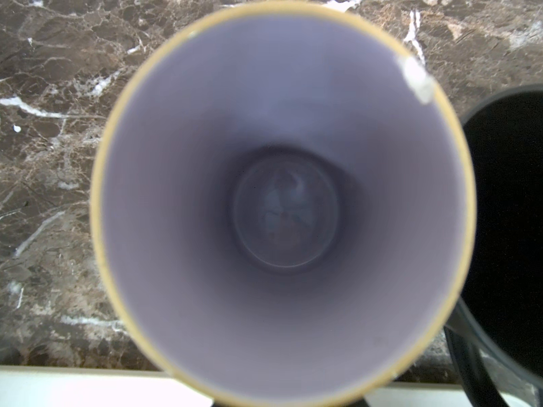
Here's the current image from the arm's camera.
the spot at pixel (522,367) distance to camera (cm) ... 5.8
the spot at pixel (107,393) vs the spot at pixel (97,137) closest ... spot at pixel (107,393)
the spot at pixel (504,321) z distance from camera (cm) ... 9.4
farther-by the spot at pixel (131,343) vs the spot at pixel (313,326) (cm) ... 9.1
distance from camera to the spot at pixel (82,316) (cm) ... 16.8
